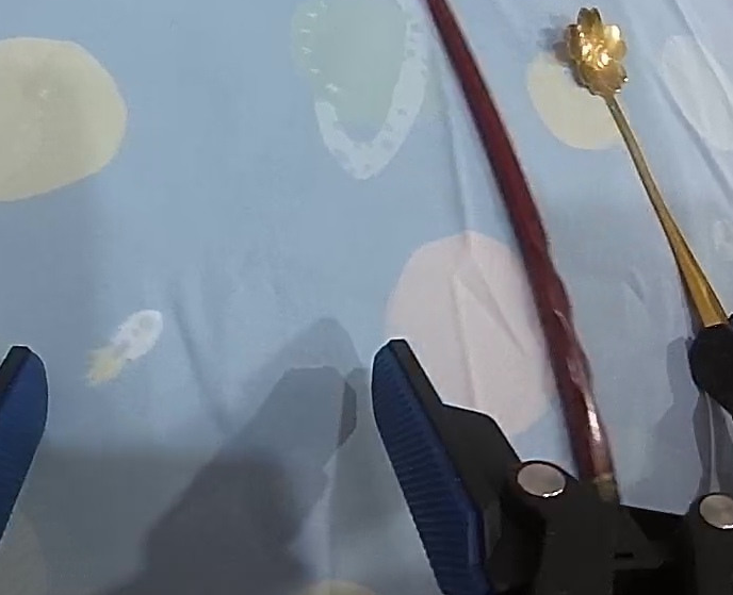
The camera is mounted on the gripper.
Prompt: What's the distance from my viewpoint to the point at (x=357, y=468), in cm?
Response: ~13.4cm

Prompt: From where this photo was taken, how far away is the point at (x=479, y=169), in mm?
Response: ~168mm

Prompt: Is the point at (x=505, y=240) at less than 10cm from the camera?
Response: no

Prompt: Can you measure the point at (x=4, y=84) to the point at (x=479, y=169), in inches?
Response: ~4.8in

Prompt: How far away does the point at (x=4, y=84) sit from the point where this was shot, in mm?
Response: ~132mm

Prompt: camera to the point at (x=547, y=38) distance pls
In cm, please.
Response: ~19.5cm

